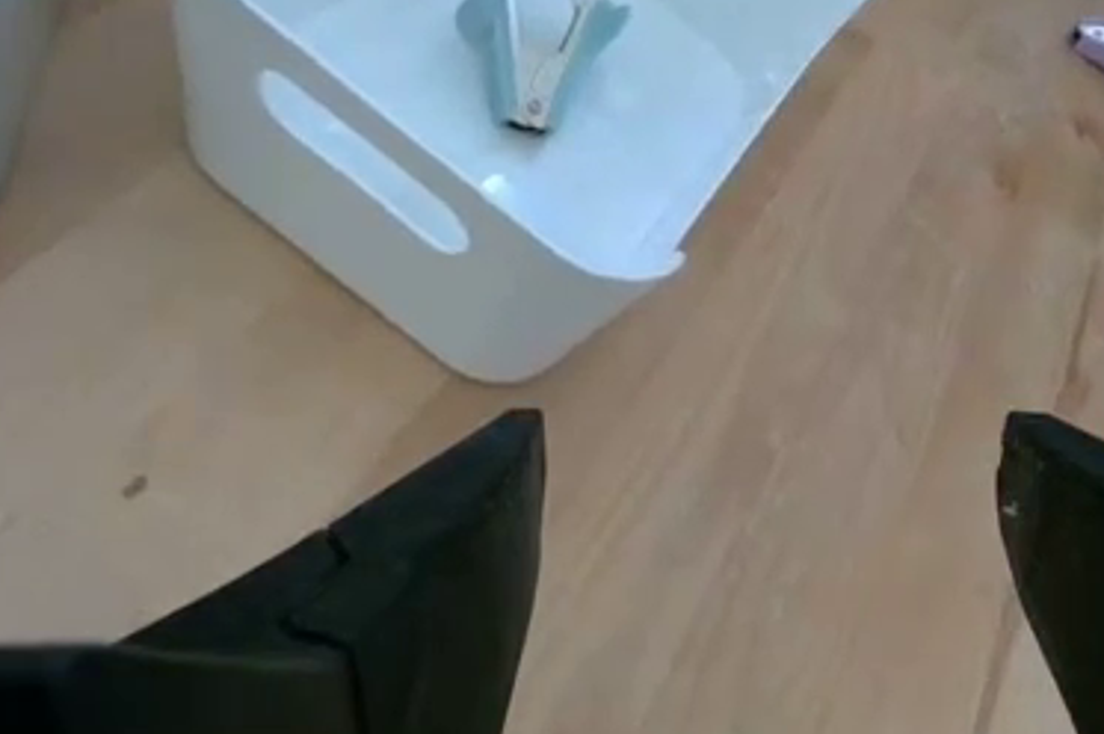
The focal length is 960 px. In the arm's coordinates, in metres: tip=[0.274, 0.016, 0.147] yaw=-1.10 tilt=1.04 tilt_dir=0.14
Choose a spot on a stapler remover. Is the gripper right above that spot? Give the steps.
Stapler remover: at (534, 84)
Spot straight below the gripper: (403, 688)
Error right in the image ~ 0.007 m
Error up in the image ~ 0.174 m
Image right, in the arm's axes = (cos(yaw), sin(yaw)) = (cos(-1.10), sin(-1.10)) = (0.454, -0.891)
Image up, in the arm's axes = (-sin(yaw), cos(yaw)) = (0.891, 0.454)
Move = error right * image right + error up * image up = 0.007 * (0.454, -0.891) + 0.174 * (0.891, 0.454) = (0.158, 0.073) m
Target = tip + move = (0.274, 0.016) + (0.158, 0.073) = (0.432, 0.089) m
Distance to move = sqrt(0.158**2 + 0.073**2) = 0.174 m
Lined up (within 0.02 m)? 0.174 >= 0.02, so no
